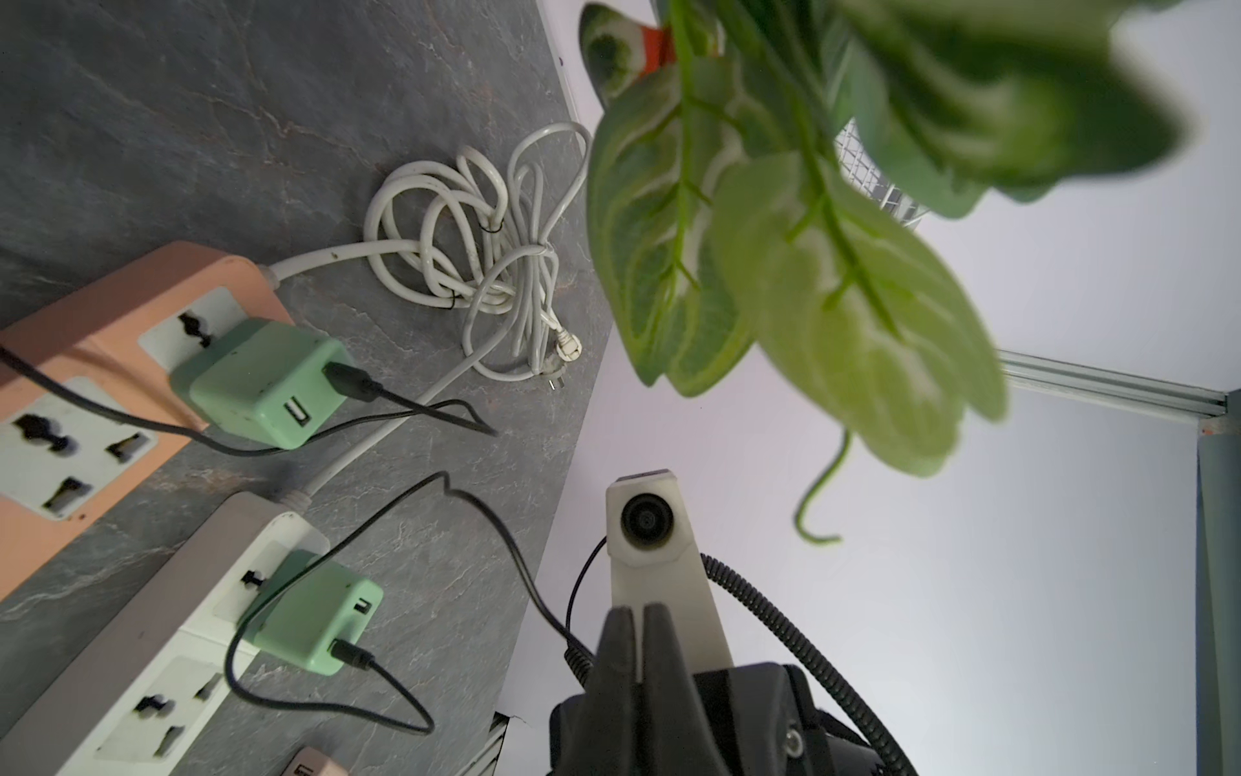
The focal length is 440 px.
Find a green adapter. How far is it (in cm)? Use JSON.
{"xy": [256, 386], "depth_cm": 15.5}
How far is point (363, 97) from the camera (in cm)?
24.4
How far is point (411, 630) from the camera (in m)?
0.394
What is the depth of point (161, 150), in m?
0.169
